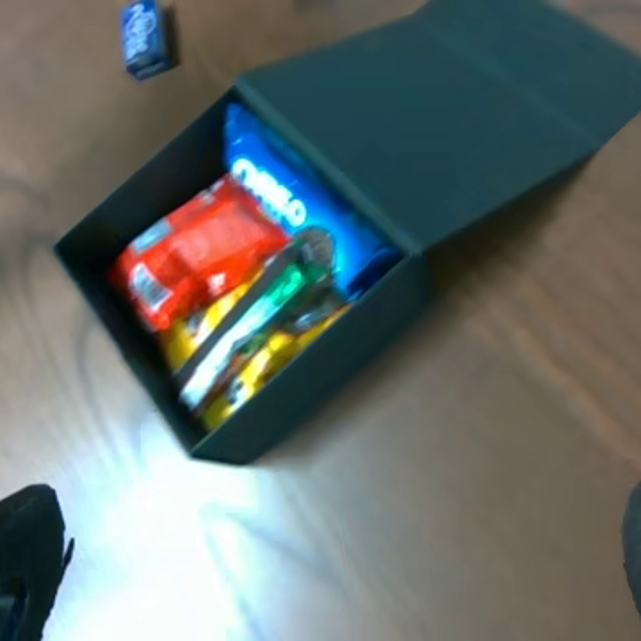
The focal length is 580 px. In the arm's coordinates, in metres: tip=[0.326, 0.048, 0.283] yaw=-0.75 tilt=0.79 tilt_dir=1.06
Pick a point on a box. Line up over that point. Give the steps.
Box: at (453, 105)
Where the gripper would land: (447, 522)
Error right in the picture ≈ 0.023 m
Error up in the picture ≈ 0.288 m
Picture right, in the arm's axes = (cos(yaw), sin(yaw)) = (cos(-0.75), sin(-0.75)) = (0.732, -0.682)
Picture up, in the arm's axes = (-sin(yaw), cos(yaw)) = (0.682, 0.732)
Move = error right × picture right + error up × picture up = 0.023 × (0.732, -0.682) + 0.288 × (0.682, 0.732) = (0.213, 0.195) m
Target = tip + move = (0.326, 0.048) + (0.213, 0.195) = (0.539, 0.243) m
Distance to move = √(0.213² + 0.195²) = 0.289 m
Lined up already (within 0.02 m)? 0.289 ≥ 0.02, so no
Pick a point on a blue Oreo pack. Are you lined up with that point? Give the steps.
Blue Oreo pack: at (266, 166)
Where the gripper would land: (447, 522)
Error right in the picture ≈ -0.106 m
Error up in the picture ≈ 0.232 m
Picture right, in the arm's axes = (cos(yaw), sin(yaw)) = (cos(-0.75), sin(-0.75)) = (0.732, -0.682)
Picture up, in the arm's axes = (-sin(yaw), cos(yaw)) = (0.682, 0.732)
Move = error right × picture right + error up × picture up = -0.106 × (0.732, -0.682) + 0.232 × (0.682, 0.732) = (0.081, 0.242) m
Target = tip + move = (0.326, 0.048) + (0.081, 0.242) = (0.407, 0.290) m
Distance to move = √(0.081² + 0.242²) = 0.255 m
Lined up (within 0.02 m)? 0.255 ≥ 0.02, so no
